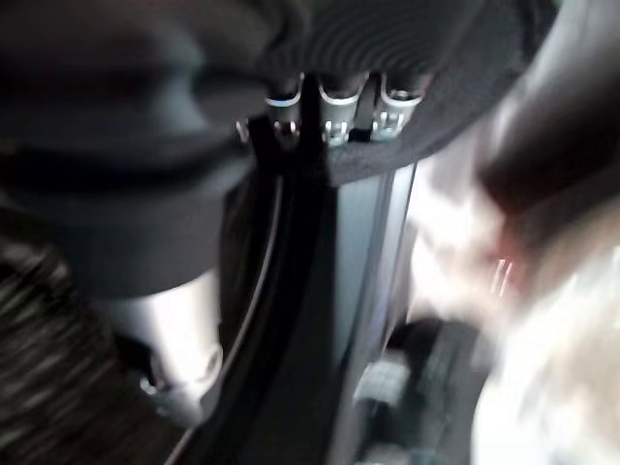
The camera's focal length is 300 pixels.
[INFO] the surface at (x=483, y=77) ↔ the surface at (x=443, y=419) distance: 24 cm.
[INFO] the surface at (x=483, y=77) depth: 11 cm.
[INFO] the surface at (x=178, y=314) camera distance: 8 cm.
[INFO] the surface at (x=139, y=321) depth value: 7 cm.
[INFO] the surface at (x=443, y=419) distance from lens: 24 cm.
